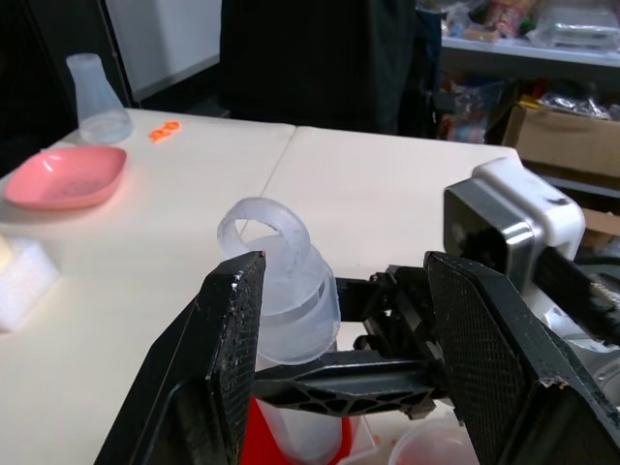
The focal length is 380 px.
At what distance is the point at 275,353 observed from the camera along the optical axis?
4.82 inches

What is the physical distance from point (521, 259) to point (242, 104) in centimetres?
79.6

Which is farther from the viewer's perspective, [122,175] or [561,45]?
[561,45]

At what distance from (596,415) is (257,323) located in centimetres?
6.5

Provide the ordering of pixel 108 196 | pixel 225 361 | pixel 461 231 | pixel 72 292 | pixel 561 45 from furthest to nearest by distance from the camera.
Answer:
pixel 561 45
pixel 108 196
pixel 72 292
pixel 461 231
pixel 225 361

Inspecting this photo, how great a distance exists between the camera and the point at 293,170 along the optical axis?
0.604 metres

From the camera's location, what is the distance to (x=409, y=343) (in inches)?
6.43

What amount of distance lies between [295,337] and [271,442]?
0.145 meters

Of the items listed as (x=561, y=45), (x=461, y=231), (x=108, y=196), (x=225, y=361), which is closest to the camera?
(x=225, y=361)

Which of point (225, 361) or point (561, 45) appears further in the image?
point (561, 45)

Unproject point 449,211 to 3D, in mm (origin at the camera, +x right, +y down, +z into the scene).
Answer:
(57, -9, 154)

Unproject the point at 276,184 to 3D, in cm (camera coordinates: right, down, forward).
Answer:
(-4.5, -7.3, 56.8)

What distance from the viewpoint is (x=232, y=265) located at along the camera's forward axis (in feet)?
0.285

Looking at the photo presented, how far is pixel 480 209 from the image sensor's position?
0.136 metres

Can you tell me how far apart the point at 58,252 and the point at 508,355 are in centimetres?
50.4

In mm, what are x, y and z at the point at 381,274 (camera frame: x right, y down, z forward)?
(36, 20, 188)

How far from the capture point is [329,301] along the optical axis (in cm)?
13.1

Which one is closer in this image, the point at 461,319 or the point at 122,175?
the point at 461,319

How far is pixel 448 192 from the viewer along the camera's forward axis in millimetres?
149

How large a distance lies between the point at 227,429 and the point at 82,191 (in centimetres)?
56.8

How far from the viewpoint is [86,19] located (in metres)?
0.868

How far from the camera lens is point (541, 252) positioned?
0.128 m

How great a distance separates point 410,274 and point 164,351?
0.442 feet
